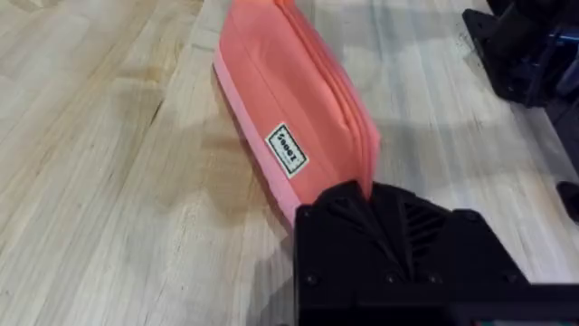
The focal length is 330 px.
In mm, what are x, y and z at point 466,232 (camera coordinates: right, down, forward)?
(80, 30, 148)

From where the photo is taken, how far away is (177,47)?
0.34 m

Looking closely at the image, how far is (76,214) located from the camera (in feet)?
0.73

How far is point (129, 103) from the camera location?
0.28 meters

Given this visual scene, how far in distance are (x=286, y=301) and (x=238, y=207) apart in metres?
0.08

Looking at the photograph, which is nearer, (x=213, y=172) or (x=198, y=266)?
(x=198, y=266)

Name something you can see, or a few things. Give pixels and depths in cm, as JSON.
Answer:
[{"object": "bag", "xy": [289, 109], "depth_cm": 20.9}]

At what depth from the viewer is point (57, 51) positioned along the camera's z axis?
300 mm

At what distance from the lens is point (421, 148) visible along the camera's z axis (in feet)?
1.10

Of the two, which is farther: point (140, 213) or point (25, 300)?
point (140, 213)

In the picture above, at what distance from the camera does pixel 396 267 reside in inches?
5.08

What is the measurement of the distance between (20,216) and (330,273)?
0.687 feet

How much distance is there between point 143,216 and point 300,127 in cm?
12.8

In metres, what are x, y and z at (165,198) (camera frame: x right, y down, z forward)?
(-0.090, 0.024, 0.243)

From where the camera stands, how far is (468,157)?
344mm

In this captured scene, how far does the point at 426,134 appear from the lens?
350 millimetres

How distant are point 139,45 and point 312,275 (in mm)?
302

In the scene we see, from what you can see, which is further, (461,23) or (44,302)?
(461,23)
